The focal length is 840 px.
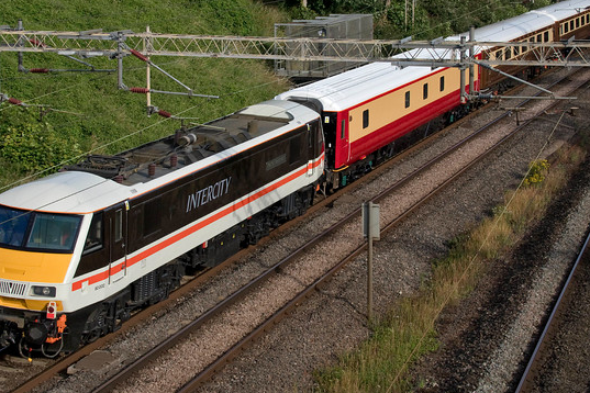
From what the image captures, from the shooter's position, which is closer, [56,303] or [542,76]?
[56,303]

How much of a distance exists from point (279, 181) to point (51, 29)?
16.6 metres

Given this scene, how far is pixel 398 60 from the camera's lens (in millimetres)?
18827

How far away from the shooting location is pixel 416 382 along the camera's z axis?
1269 cm

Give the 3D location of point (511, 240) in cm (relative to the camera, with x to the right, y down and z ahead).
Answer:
(489, 100, 1892)

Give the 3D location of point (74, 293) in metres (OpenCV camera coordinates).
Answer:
(-3.31, 1.46, 12.65)

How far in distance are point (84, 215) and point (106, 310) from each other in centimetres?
181

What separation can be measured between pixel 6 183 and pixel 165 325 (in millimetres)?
8738

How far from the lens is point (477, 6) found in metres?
56.7

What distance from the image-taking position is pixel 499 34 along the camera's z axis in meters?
33.4

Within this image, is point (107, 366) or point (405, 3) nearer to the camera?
point (107, 366)

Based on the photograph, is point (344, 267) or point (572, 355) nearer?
point (572, 355)

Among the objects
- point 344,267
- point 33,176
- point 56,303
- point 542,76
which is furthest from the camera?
point 542,76

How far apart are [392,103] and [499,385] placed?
13.2m

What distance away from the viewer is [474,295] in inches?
629

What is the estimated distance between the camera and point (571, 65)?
755 inches

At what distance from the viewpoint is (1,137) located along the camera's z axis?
23.1 meters

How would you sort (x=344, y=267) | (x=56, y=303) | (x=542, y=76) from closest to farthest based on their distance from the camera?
(x=56, y=303), (x=344, y=267), (x=542, y=76)

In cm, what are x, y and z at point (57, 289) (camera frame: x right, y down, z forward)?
(-351, 137, 1247)

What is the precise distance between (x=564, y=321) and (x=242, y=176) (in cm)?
674

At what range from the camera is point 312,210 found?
842 inches

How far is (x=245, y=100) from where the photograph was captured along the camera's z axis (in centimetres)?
3175

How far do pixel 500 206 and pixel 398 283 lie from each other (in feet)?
18.1
